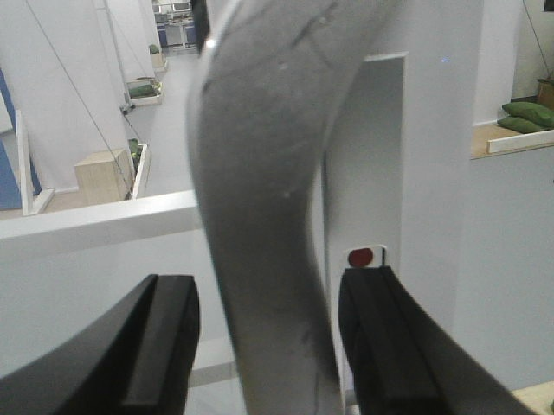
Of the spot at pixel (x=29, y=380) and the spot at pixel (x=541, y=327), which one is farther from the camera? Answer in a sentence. Given the spot at pixel (x=541, y=327) and the spot at pixel (x=29, y=380), the farther one from the lens is the spot at pixel (x=541, y=327).
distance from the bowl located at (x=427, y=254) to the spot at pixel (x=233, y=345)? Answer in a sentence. I don't see a bowl.
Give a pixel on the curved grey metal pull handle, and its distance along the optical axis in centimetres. (x=259, y=190), 7.7 cm
